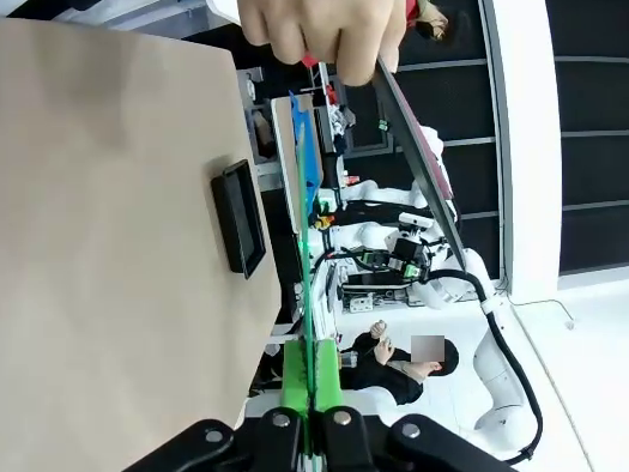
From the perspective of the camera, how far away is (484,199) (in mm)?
4662

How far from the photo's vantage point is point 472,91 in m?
4.28

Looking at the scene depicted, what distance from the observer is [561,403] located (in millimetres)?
3110

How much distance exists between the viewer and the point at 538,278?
15.022ft

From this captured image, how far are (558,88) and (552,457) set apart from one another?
3655 millimetres

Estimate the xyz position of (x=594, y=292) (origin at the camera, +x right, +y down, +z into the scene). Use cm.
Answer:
(339.5, 66.6, 447.1)

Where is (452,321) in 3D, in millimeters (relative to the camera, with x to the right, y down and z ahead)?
(1536, 948, 4611)

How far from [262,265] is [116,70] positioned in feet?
1.81

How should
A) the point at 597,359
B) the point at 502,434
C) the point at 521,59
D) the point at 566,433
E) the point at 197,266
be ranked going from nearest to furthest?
1. the point at 197,266
2. the point at 502,434
3. the point at 566,433
4. the point at 597,359
5. the point at 521,59

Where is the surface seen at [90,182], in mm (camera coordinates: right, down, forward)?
(-214, -52, 376)

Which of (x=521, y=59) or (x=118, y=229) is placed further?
(x=521, y=59)

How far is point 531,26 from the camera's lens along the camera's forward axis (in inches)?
145.61

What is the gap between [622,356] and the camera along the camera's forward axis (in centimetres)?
337.5

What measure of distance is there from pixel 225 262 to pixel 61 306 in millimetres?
399

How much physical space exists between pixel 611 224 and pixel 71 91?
18.552 feet

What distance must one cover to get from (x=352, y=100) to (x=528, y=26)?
2.06 m

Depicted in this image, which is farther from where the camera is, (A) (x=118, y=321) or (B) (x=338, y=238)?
(B) (x=338, y=238)

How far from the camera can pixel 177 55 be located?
0.59 meters

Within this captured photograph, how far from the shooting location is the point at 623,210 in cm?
437.8

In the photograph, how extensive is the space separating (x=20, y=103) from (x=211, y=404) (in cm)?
46.2

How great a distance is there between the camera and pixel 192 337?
0.56m

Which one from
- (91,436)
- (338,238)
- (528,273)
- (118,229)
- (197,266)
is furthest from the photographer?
(528,273)
